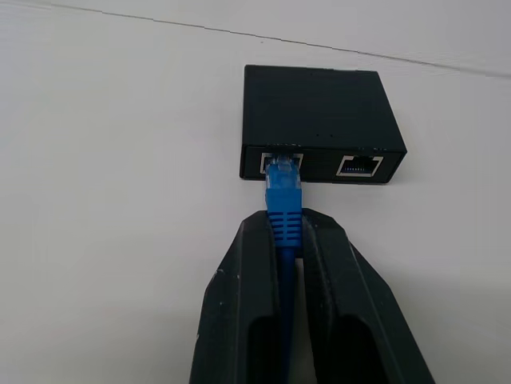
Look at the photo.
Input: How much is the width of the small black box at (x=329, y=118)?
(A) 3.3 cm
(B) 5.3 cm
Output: B
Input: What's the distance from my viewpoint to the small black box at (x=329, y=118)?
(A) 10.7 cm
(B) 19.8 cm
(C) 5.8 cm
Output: A
